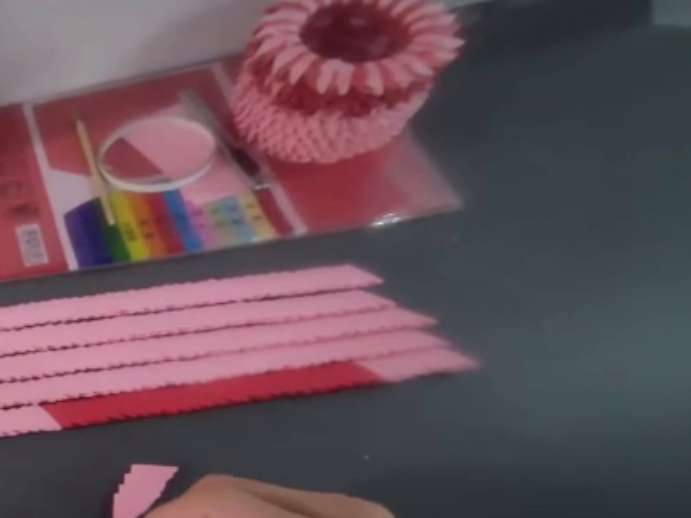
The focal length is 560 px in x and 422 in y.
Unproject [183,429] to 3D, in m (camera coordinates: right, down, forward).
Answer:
(-0.067, 0.112, 0.301)

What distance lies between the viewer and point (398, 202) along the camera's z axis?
46.1cm

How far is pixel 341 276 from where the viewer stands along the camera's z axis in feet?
1.340

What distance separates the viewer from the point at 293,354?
35.6 cm

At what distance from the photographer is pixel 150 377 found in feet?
1.038

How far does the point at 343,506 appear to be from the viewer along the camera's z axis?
7.98 inches

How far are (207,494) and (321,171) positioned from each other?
0.329 m

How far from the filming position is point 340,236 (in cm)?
43.9

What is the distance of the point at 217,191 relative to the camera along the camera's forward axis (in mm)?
430

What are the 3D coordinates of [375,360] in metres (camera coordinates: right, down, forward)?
(0.023, 0.072, 0.369)

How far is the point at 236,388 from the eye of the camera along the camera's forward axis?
1.076 feet

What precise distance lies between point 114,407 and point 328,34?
34.2cm

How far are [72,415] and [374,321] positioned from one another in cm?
18.8

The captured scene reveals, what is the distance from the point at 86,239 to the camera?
0.376 metres

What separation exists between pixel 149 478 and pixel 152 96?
1.216ft

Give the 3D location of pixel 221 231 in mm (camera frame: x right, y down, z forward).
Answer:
(-69, -30, 408)
